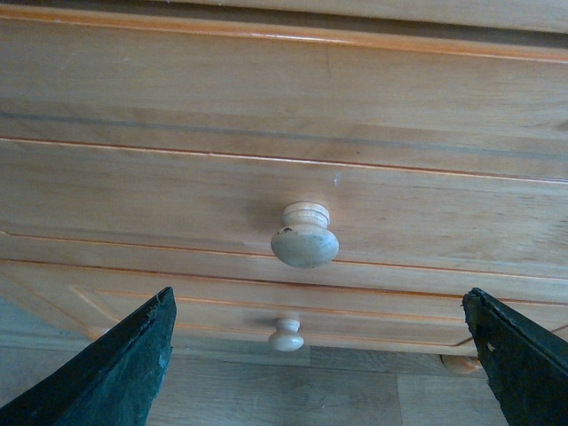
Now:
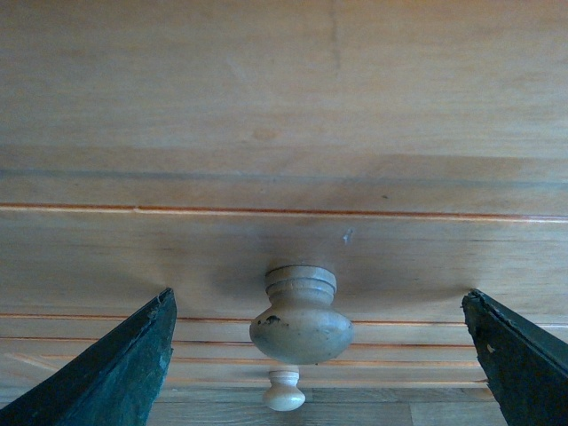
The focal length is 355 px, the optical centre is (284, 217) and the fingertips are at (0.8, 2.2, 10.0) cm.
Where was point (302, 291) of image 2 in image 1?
[306, 217]
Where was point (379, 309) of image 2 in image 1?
[360, 247]
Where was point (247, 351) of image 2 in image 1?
[260, 292]
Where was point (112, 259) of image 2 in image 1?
[185, 191]
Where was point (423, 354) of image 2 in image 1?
[400, 304]
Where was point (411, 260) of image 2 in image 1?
[378, 201]
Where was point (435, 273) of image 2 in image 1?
[395, 214]
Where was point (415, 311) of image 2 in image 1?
[387, 251]
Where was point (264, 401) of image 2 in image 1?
[270, 342]
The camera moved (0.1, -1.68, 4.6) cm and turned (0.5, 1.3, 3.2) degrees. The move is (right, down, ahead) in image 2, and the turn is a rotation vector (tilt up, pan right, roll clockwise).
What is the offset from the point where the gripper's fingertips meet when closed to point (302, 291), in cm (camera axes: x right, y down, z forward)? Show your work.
Same point in image 1: (306, 217)
Lens distortion: small
Corrected for the turn = (306, 217) rotated by (-0.5, -1.3, -3.2) degrees = (298, 219)
Shift in y = 219 − 291 = -72 px
Pixels from centre = 219 − 217 = 2 px
Depth = (focal length × move down − pixels from centre × move ahead) / shift = (355 × (-1.68) − 2 × 4.6) / (-72) = (-596.4 − 9.2) / (-72) = -605.6 / (-72) = 8.4 cm
Right of the camera = (x − centre x) × depth / focal length = (302 − 284) × 8.4 / 355 = 0.4 cm
Down from the camera = (y − centre y) × depth / focal length = (291 − 217) × 8.4 / 355 = 1.8 cm
From the fingertips = (right, down, depth) − fingertips = (0.4, 1.8, 8.4) − (0.8, 2.2, 10.0) = (-0.4, -0.4, -1.6) cm
Would closing now pinch that exact spot? maybe
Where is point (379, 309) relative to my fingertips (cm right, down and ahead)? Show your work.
Same point in image 1: (360, 247)
Lens distortion: small
Corrected for the turn = (360, 247) rotated by (-0.5, -1.3, -3.2) degrees = (353, 246)
Shift in y = 246 − 309 = -63 px
Pixels from centre = 246 − 217 = 29 px
Depth = (focal length × move down − pixels from centre × move ahead) / shift = (355 × (-1.68) − 29 × 4.6) / (-63) = (-596.4 − 133.4) / (-63) = -729.8 / (-63) = 11.6 cm
Right of the camera = (x − centre x) × depth / focal length = (379 − 284) × 11.6 / 355 = 3.1 cm
Down from the camera = (y − centre y) × depth / focal length = (309 − 217) × 11.6 / 355 = 3.0 cm
From the fingertips = (right, down, depth) − fingertips = (3.1, 3.0, 11.6) − (0.8, 2.2, 10.0) = (2.3, 0.8, 1.6) cm
Would closing now pinch that exact spot? maybe
